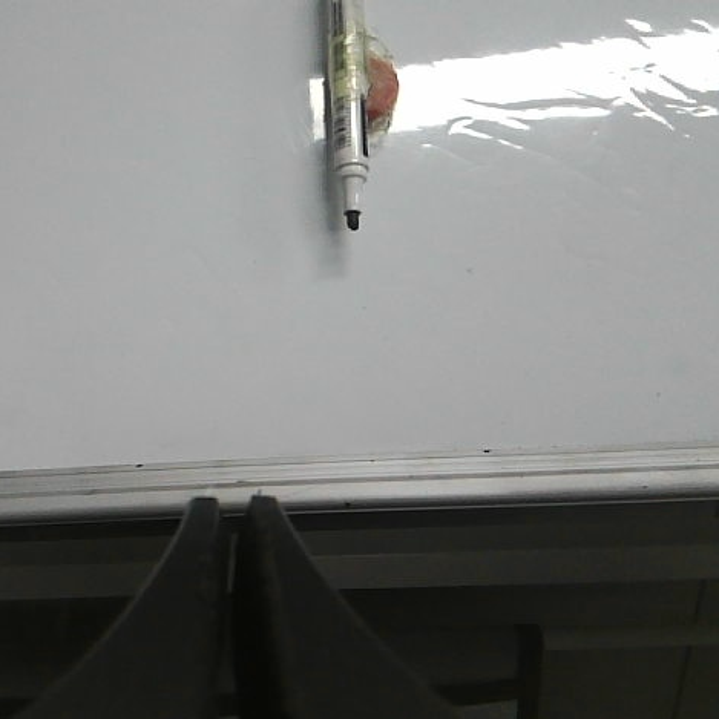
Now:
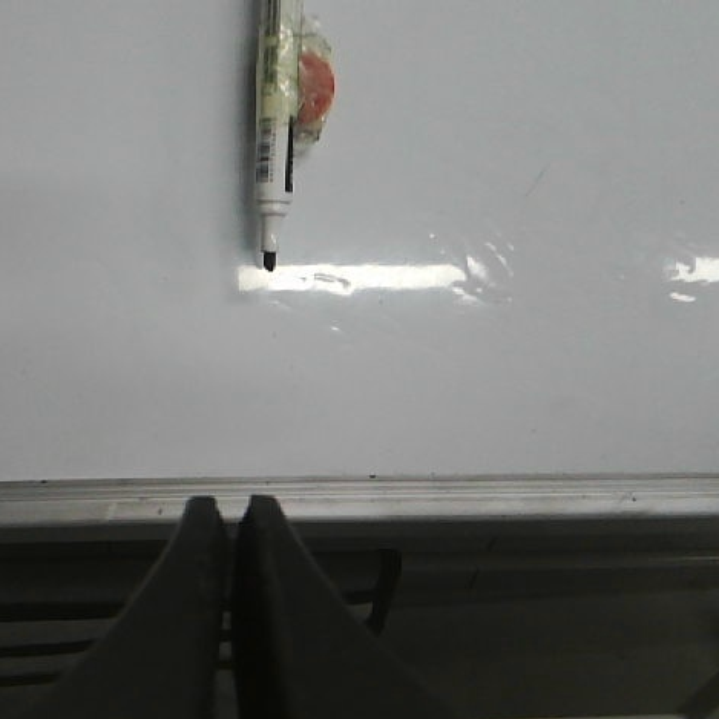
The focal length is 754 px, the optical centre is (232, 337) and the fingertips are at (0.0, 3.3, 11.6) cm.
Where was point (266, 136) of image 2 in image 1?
[341, 111]
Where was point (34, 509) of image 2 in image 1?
[130, 494]
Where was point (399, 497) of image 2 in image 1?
[520, 471]
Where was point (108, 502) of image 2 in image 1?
[205, 484]
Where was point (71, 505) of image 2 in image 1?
[168, 488]
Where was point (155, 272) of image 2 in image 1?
[244, 255]
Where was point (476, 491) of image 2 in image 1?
[608, 462]
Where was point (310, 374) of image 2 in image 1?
[407, 344]
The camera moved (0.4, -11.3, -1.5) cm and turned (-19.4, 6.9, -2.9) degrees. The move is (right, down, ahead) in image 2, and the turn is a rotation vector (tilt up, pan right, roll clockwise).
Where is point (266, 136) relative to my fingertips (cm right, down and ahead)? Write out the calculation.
Same point in image 1: (341, 111)
Lens distortion: small
Corrected for the turn = (341, 111) rotated by (19.4, -6.9, 2.9) degrees = (280, -202)
Shift in y = -202 - 136 = -338 px
Pixels from centre = -202 - 337 = -539 px
Depth = (focal length · move down - pixels from centre · move ahead) / shift = (754 · (-11.3) - (-539) · (-1.5)) / (-338) = (-8520.2 - 808.5) / (-338) = -9328.7 / (-338) = 27.6 cm
Right of the camera = (x - centre x) · depth / focal length = (266 - 232) · 27.6 / 754 = 1.2 cm
Down from the camera = (y - centre y) · depth / focal length = (136 - 337) · 27.6 / 754 = -7.4 cm
Offset = (right, down, depth) - fingertips = (1.2, -7.4, 27.6) - (0.0, 3.3, 11.6) = (1.2, -10.7, 16.0) cm
Between the fingers? no
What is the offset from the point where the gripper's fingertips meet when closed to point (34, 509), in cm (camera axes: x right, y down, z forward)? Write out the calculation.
Same point in image 1: (130, 494)
Lens distortion: small
Corrected for the turn = (130, 494) rotated by (19.4, -6.9, 2.9) degrees = (35, 229)
Shift in y = 229 - 509 = -280 px
Pixels from centre = 229 - 337 = -108 px
Depth = (focal length · move down - pixels from centre · move ahead) / shift = (754 · (-11.3) - (-108) · (-1.5)) / (-280) = (-8520.2 - 162) / (-280) = -8682.2 / (-280) = 31.0 cm
Right of the camera = (x - centre x) · depth / focal length = (34 - 232) · 31.0 / 754 = -8.1 cm
Down from the camera = (y - centre y) · depth / focal length = (509 - 337) · 31.0 / 754 = 7.1 cm
Offset = (right, down, depth) - fingertips = (-8.1, 7.1, 31.0) - (0.0, 3.3, 11.6) = (-8.1, 3.8, 19.4) cm
Between the fingers? no
